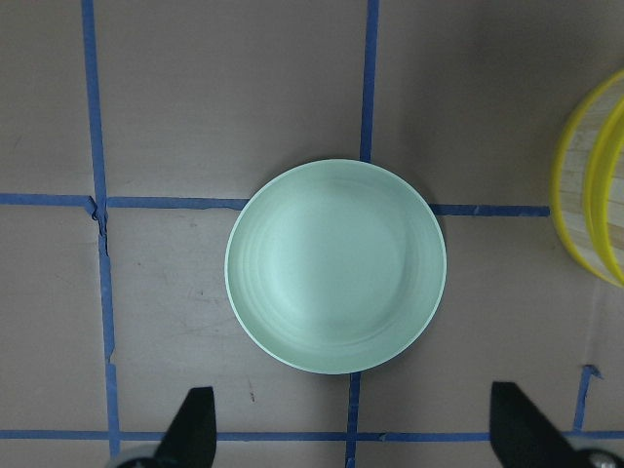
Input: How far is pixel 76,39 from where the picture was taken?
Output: 38.1 centimeters
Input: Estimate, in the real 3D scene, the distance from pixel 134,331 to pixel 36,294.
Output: 9.5 centimeters
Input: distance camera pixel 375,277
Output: 42.9 centimeters
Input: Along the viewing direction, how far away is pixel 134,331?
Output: 43.6 centimeters
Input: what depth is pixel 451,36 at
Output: 39.4 centimeters
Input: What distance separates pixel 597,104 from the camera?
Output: 39.1 centimeters
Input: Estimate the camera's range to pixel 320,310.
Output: 43.3 centimeters
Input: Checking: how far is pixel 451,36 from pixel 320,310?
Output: 27.4 centimeters
